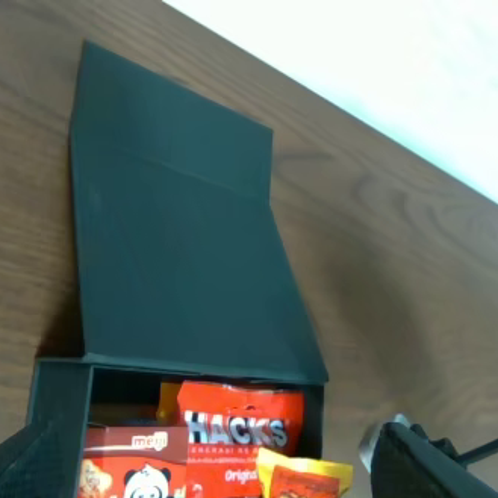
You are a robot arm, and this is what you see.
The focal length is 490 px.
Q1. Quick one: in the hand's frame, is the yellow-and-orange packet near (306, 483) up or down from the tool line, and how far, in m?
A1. 0.201 meters down.

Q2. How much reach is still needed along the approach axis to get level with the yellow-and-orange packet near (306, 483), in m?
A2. 0.164 meters.

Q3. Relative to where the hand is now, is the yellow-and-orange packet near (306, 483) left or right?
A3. Right.

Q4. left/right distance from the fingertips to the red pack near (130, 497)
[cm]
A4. 4.5 centimeters to the left.

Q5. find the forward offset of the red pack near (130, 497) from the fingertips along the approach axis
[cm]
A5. 11.7 centimeters.

